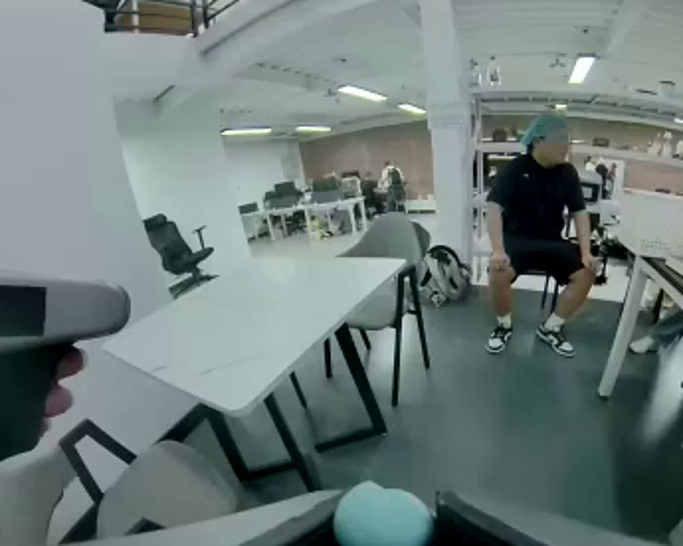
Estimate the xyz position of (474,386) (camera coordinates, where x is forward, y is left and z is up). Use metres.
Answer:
(1.284, -0.641, -0.546)

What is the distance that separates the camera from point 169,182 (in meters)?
3.64

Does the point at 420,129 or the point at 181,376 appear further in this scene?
the point at 420,129

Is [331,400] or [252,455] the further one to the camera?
[331,400]

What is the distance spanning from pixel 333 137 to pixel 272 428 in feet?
16.86

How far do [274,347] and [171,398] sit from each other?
1.21 meters

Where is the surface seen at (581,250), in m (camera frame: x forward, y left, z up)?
(1.327, -1.276, 0.188)

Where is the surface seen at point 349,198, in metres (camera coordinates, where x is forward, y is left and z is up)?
(5.082, -0.112, 1.232)

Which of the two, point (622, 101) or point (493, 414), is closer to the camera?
point (493, 414)

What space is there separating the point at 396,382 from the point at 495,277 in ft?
2.51

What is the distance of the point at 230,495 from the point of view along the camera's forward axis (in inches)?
22.59

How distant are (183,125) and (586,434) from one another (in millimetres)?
4856

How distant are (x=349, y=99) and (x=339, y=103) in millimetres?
199

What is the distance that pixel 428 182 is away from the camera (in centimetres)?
484.9

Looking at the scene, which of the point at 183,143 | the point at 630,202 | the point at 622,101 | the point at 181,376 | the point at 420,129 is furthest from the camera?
the point at 420,129

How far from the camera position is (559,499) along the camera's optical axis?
2.133 ft

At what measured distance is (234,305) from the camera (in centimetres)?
82.3

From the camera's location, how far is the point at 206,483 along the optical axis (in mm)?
605

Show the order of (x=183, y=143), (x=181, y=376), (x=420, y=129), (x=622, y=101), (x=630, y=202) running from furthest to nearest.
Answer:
1. (x=420, y=129)
2. (x=183, y=143)
3. (x=622, y=101)
4. (x=630, y=202)
5. (x=181, y=376)

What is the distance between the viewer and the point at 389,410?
4.147 ft

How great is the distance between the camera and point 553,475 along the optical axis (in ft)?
2.43

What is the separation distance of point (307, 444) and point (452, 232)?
178.2 centimetres

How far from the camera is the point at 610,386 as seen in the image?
964mm
